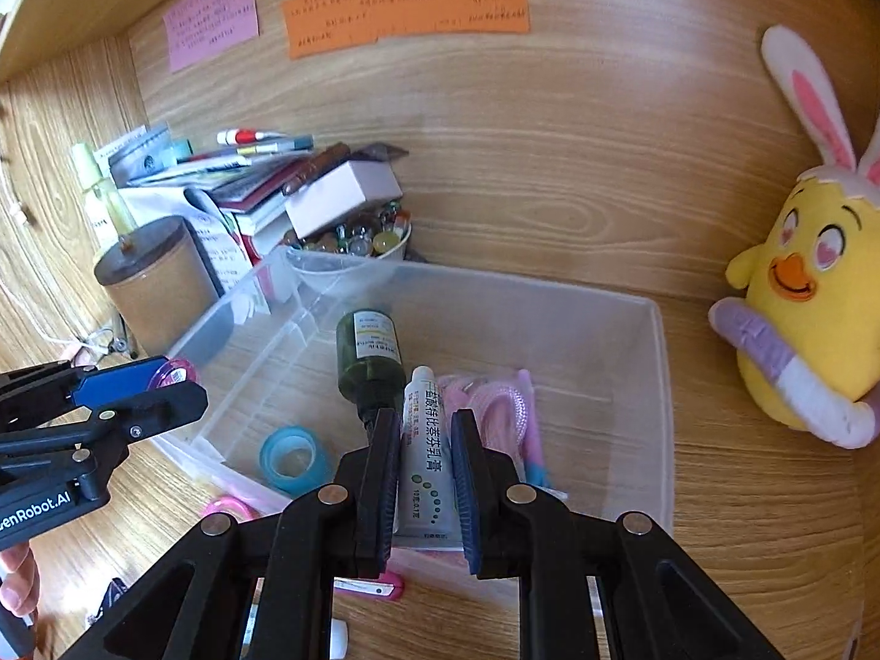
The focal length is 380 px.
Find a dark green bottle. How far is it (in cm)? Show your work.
Position in the image: (368, 352)
Opposite edges: (338, 377), (401, 363)
Size in the image = sqrt((401 - 338)^2 + (377 - 363)^2) = 65 px
True size ≈ 3.8 cm
Distance = focal length * true size / size in the image = 380 * 3.8 / 65 = 22.2 cm
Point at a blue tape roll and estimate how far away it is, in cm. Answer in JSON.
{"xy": [296, 465], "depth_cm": 20.2}
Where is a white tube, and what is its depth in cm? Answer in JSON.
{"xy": [426, 512], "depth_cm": 9.1}
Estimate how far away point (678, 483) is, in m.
0.172
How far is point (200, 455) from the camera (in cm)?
14.0
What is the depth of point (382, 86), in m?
0.266
